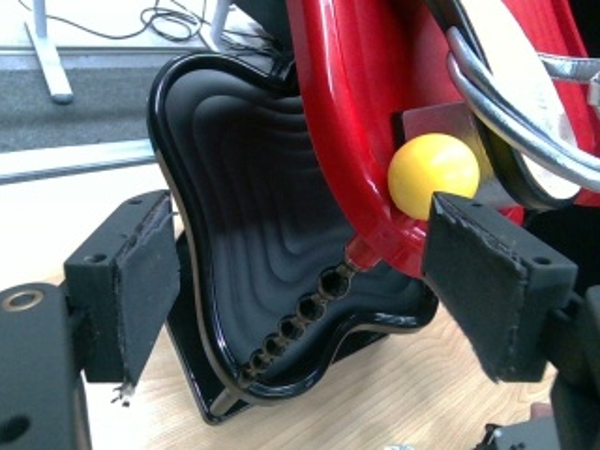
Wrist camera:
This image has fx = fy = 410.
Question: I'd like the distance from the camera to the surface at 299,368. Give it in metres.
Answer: 0.344 metres

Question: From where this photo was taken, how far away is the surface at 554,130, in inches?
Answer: 6.2 inches

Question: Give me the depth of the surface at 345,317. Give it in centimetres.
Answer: 39.0 centimetres

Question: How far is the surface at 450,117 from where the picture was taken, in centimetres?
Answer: 16.1 centimetres

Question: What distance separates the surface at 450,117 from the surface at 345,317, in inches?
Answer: 10.4 inches

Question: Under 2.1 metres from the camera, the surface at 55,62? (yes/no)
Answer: yes

